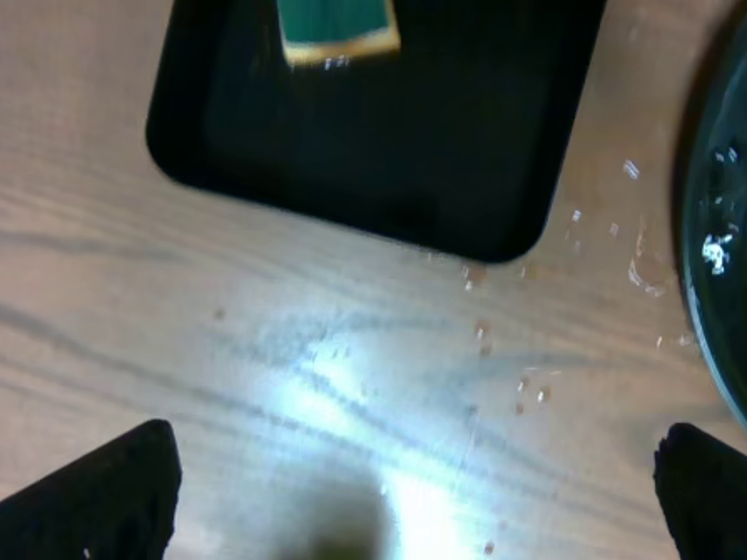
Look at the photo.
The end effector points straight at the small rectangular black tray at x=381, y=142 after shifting 1.8 cm left and 0.2 cm up.
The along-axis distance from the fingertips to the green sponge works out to 21.2 cm.
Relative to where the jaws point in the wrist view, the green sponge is 6.8 cm up.
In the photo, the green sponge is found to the left of the gripper.
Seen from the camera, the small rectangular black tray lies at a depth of 28.6 cm.
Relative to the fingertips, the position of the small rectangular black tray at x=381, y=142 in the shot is higher.
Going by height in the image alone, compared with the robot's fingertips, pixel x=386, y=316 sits higher.
